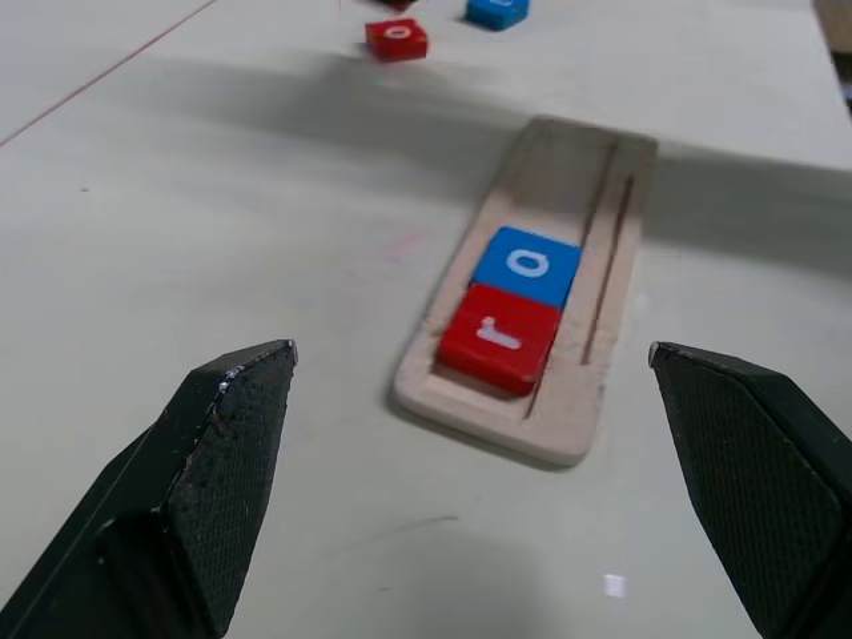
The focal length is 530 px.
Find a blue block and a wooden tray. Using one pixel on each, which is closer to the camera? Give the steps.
Blue block: at (527, 265), depth ≈ 18.5 cm
Wooden tray: at (573, 185), depth ≈ 22.6 cm
Depths: 18.5 < 22.6
Answer: blue block
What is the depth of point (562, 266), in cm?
18.6
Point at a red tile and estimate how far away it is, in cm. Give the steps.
Pixel: (498, 338)
Edge pixels: (450, 322), (548, 354)
Size in the image = √((548 − 450)² + (354 − 322)²) = 103 px
Real size ≈ 3.2 cm
Depth = focal length × real size ÷ size in the image = 530 × 3.2 ÷ 103 = 16.5 cm
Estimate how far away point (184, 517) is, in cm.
6.1
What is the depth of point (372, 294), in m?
0.19
